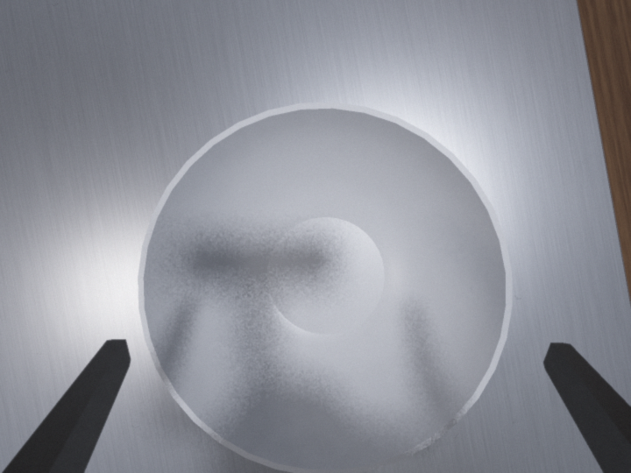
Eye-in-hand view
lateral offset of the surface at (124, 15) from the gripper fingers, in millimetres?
left by 127 millimetres
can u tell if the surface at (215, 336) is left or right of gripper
left
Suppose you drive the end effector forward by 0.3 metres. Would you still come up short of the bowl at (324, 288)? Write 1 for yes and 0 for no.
0
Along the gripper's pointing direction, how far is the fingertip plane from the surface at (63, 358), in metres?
about 0.137 metres
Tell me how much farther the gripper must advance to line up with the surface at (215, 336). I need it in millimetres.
about 115 millimetres
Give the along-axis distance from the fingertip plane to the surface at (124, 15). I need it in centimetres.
about 24.1 centimetres
